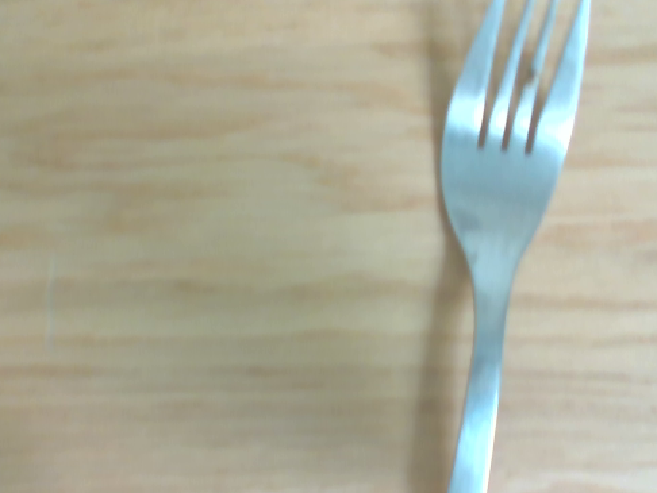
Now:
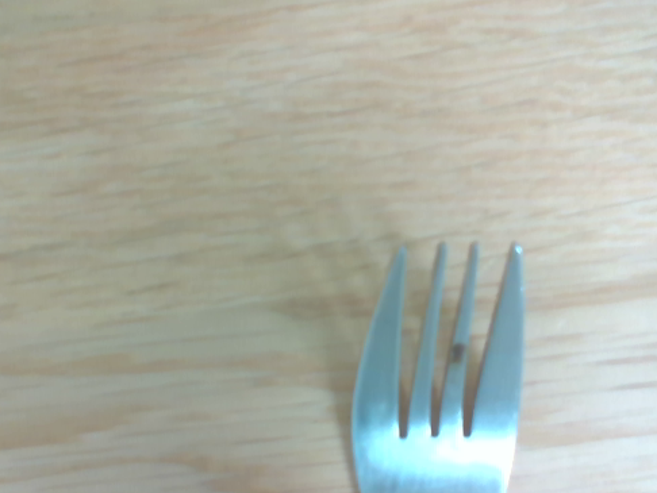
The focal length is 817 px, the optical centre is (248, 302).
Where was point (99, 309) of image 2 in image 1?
[246, 40]
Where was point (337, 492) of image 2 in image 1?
[412, 193]
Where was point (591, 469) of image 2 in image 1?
[605, 190]
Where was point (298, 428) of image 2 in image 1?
[387, 143]
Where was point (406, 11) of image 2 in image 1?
out of view
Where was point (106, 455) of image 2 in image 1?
[242, 151]
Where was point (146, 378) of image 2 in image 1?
[276, 96]
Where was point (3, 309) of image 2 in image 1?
[175, 34]
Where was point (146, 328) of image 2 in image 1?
[280, 58]
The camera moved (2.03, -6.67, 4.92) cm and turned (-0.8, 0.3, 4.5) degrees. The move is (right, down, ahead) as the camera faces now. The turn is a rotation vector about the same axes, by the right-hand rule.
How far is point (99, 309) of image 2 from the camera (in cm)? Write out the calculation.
Same point in image 1: (246, 40)
Lens distortion: small
Without the rotation = (246, 40) rotated by (0.8, -0.3, -4.5) degrees = (221, 28)
Shift in y = 28 - 309 = -281 px
Pixels from centre = 28 - 302 = -274 px
Depth = (focal length × move down - pixels from centre × move ahead) / shift = (817 × (-6.67) - (-274) × 4.92) / (-281) = (-5449.39 - (-1348.08)) / (-281) = -4101.31 / (-281) = 14.6 cm
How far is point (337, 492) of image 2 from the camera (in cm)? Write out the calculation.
Same point in image 1: (412, 193)
Lens distortion: small
Without the rotation = (412, 193) rotated by (0.8, -0.3, -4.5) degrees = (398, 169)
Shift in y = 169 - 492 = -323 px
Pixels from centre = 169 - 302 = -133 px
Depth = (focal length × move down - pixels from centre × move ahead) / shift = (817 × (-6.67) - (-133) × 4.92) / (-323) = (-5449.39 - (-654.36)) / (-323) = -4795.03 / (-323) = 14.8 cm
